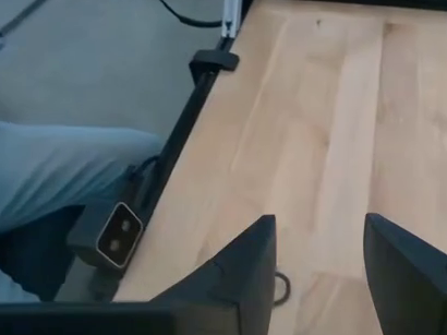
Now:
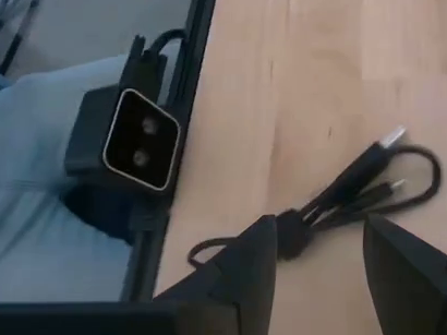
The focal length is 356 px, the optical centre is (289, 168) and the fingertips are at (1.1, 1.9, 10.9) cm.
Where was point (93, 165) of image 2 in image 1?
[88, 245]
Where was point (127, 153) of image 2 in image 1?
[108, 241]
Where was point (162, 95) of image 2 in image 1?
[134, 201]
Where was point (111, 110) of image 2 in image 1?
[107, 213]
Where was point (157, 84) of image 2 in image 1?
[134, 194]
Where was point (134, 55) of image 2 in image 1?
[126, 176]
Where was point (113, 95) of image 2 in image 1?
[112, 204]
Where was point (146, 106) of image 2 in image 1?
[127, 213]
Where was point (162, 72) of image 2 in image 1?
[139, 186]
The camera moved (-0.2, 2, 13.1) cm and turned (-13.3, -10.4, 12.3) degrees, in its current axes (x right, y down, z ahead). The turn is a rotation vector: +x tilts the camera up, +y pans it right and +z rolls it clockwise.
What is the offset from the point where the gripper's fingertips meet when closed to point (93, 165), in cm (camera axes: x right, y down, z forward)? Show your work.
Same point in image 1: (88, 245)
Lens distortion: small
With the camera's turn undone = (88, 245) rotated by (13.3, 10.4, -12.3) degrees = (181, 189)
Shift in x = 181 - 93 = 88 px
Pixels from centre = 181 - 289 = -108 px
Depth = (focal length * move right - pixels from centre * move ahead) / shift = (356 * (-0.2) - (-108) * 13.1) / 88 = (-71.2 - (-1414.8)) / 88 = 1343.6 / 88 = 15.3 cm
Right of the camera: about -8.6 cm
Down from the camera: about -0.2 cm
From the fingertips = (right, down, depth) - fingertips = (-8.6, -0.2, 15.3) - (1.1, 1.9, 10.9) = (-9.7, -2.1, 4.4) cm
Is that point where the fingertips would close? no
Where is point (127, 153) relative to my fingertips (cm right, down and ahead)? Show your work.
Same point in image 1: (108, 241)
Lens distortion: small
With the camera's turn undone = (108, 241) rotated by (13.3, 10.4, -12.3) degrees = (196, 182)
Shift in x = 196 - 127 = 69 px
Pixels from centre = 196 - 289 = -93 px
Depth = (focal length * move right - pixels from centre * move ahead) / shift = (356 * (-0.2) - (-93) * 13.1) / 69 = (-71.2 - (-1218.3)) / 69 = 1147.1 / 69 = 16.6 cm
Right of the camera = (x - centre x) * depth / focal length = (127 - 289) * 16.6 / 356 = -7.6 cm
Down from the camera = (y - centre y) * depth / focal length = (153 - 168) * 16.6 / 356 = -0.7 cm
From the fingertips = (right, down, depth) - fingertips = (-7.6, -0.7, 16.6) - (1.1, 1.9, 10.9) = (-8.7, -2.6, 5.7) cm
Is that point where the fingertips would close? no
